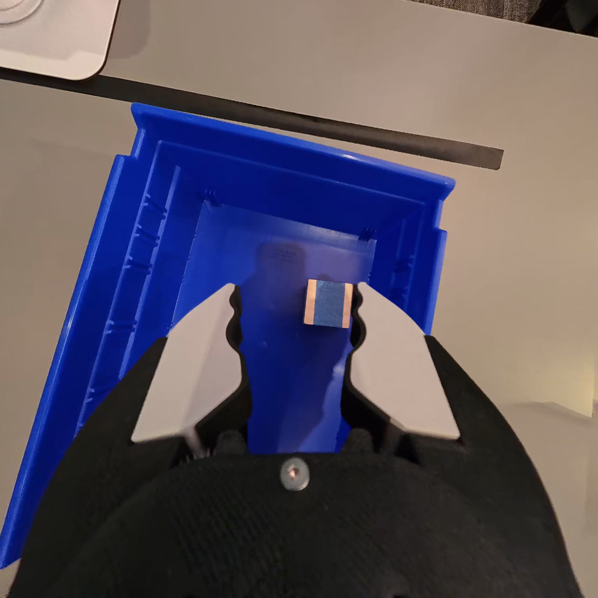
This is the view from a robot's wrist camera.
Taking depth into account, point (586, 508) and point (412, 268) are 12 inches apart.
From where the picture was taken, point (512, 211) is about 11 inches away.
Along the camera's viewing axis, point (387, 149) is 11 inches out.
